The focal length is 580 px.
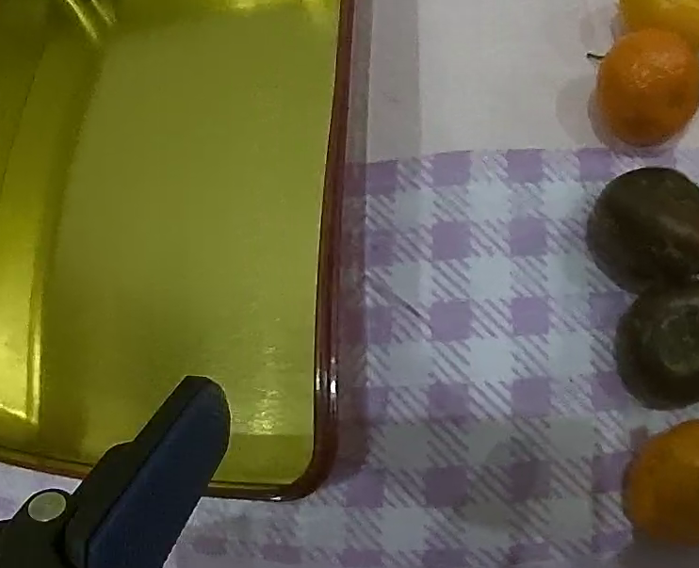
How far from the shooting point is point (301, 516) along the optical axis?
17.7 centimetres

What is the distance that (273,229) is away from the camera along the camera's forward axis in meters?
0.203

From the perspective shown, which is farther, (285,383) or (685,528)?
(285,383)

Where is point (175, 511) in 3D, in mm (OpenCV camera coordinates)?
(-30, 37, 87)

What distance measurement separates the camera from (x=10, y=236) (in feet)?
0.744

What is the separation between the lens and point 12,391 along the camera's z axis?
20.9 centimetres

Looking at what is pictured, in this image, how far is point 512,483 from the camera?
16.7cm

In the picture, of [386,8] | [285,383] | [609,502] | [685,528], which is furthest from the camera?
[386,8]

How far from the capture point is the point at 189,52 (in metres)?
0.233

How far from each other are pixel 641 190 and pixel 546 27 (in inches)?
3.51

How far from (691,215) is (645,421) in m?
0.067

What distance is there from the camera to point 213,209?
0.689ft

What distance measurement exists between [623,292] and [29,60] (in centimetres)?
28.5

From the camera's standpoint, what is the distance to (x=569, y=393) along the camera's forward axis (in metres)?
0.170

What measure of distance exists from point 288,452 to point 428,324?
6.2 centimetres

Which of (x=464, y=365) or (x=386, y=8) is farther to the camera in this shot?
(x=386, y=8)

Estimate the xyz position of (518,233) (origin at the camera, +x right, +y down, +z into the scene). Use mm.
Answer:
(56, -17, 186)
